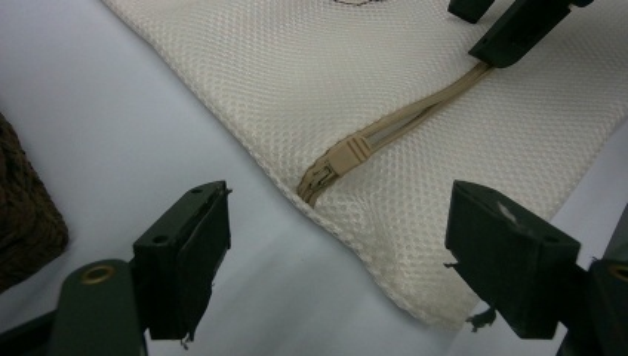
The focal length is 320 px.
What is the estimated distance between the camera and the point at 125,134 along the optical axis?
154 mm

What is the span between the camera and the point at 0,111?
0.503 ft

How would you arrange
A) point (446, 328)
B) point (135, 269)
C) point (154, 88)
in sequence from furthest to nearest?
point (154, 88) → point (446, 328) → point (135, 269)

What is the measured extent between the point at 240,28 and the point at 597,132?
0.212m

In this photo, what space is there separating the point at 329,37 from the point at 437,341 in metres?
0.173

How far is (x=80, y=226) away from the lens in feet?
0.421

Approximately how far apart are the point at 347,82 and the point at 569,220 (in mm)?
130

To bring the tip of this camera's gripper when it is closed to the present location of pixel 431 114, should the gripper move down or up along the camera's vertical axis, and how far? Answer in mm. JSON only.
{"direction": "up", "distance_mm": 41}

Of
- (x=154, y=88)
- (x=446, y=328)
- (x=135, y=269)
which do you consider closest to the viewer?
(x=135, y=269)

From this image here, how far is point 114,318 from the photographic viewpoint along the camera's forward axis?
0.170ft

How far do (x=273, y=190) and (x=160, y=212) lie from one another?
1.90 inches

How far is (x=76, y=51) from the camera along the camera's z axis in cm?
18.1

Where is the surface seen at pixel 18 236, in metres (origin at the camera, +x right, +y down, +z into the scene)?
(-0.093, 0.018, 0.100)

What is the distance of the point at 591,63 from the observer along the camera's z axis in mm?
202

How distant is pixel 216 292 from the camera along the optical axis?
0.120 metres

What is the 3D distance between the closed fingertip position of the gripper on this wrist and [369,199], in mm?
32

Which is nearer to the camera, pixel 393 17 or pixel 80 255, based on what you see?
pixel 80 255

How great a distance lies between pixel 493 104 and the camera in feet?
0.592

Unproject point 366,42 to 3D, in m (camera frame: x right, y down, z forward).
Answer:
(0.033, -0.085, 0.201)

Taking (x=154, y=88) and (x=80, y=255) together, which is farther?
(x=154, y=88)

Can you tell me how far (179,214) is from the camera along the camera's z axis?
0.247 feet

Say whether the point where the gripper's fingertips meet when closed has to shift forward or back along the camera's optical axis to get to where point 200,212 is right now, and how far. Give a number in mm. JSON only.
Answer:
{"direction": "back", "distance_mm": 34}

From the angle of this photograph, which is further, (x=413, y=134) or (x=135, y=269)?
(x=413, y=134)

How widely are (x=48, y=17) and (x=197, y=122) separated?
13.2 centimetres

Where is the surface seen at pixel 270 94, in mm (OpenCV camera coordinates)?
(-23, -45, 171)

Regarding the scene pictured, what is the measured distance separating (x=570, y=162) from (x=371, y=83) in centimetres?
11.0

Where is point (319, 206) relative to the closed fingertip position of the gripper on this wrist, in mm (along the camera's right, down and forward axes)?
(-7, 5, 23)
